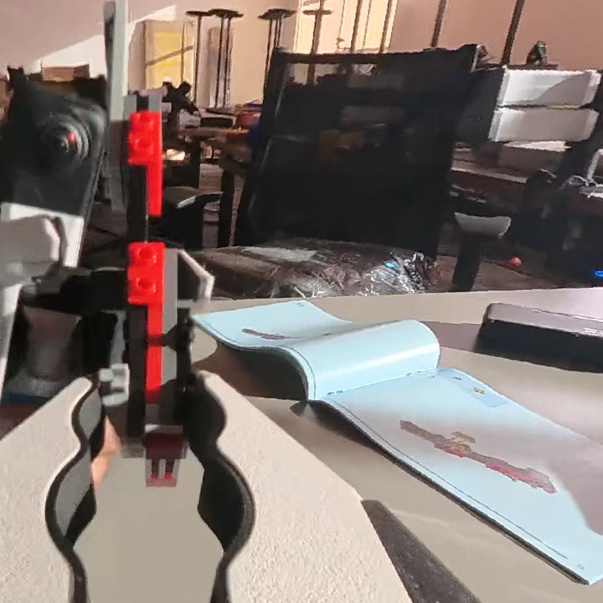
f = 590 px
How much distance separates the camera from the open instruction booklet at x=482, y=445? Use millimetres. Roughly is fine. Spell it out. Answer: Three hundred eighty-four millimetres.
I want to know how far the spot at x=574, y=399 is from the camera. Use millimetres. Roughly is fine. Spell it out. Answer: Four hundred sixty-four millimetres.
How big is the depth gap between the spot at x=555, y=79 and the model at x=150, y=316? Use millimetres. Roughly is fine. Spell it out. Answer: One thousand two hundred thirty millimetres.
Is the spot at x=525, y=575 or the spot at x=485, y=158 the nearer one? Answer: The spot at x=525, y=575.
